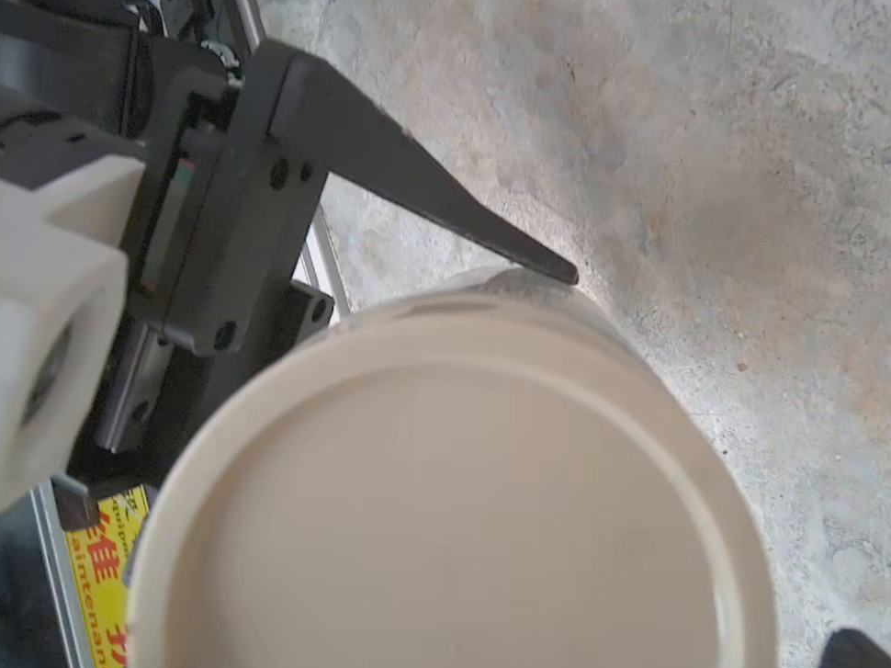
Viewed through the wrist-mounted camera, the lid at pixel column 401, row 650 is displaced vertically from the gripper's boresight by 18 millimeters up.
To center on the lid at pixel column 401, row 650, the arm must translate left.
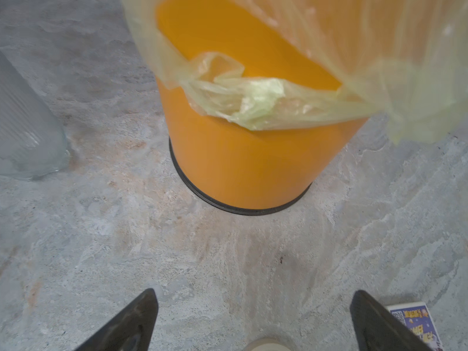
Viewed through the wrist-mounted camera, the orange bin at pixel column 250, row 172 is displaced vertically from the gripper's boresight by 17 millimeters up.
